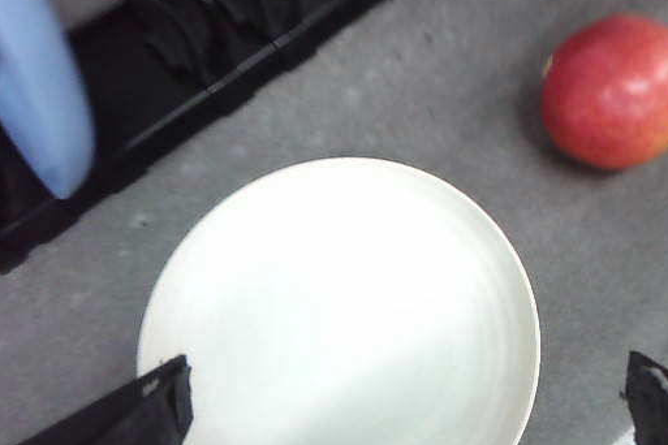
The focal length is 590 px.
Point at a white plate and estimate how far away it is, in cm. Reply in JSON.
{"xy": [348, 305], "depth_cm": 32.9}
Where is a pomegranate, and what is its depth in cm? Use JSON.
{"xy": [620, 81], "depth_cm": 30.1}
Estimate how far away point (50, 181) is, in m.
0.318
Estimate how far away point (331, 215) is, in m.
0.342
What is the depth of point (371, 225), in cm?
34.1
